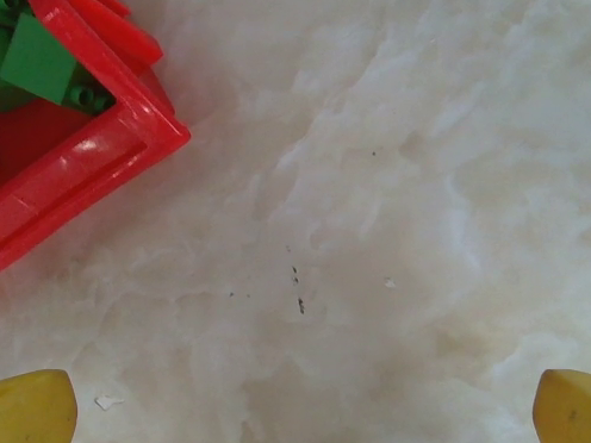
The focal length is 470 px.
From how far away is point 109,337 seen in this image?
0.23 metres

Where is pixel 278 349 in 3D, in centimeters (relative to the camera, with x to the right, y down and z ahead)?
(-0.8, 5.7, 21.0)

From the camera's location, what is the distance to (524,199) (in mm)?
182

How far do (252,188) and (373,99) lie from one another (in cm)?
6.7

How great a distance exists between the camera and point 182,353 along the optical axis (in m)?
0.22

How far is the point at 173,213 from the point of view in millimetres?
226

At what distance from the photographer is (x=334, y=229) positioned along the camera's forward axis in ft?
0.67

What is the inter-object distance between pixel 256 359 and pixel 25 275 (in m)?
0.14

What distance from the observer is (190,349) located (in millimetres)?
223

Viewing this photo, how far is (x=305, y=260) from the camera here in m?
0.21

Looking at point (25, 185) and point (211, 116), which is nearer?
point (25, 185)

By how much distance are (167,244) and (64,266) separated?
61 millimetres

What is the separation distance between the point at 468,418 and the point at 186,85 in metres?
0.19

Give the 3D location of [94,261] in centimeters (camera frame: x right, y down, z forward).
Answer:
(-10.2, 2.0, 23.8)

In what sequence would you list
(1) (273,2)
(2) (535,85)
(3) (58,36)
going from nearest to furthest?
(3) (58,36) < (2) (535,85) < (1) (273,2)

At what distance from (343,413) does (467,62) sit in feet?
0.51

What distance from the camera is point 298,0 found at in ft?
0.69

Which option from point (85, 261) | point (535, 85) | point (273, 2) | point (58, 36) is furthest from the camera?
point (85, 261)

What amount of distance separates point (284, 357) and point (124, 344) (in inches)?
3.26

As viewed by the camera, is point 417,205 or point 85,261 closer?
point 417,205

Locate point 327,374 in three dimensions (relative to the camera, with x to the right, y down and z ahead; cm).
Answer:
(1.4, 6.6, 20.4)

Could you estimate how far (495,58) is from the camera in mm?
186

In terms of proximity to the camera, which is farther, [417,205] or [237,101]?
[237,101]
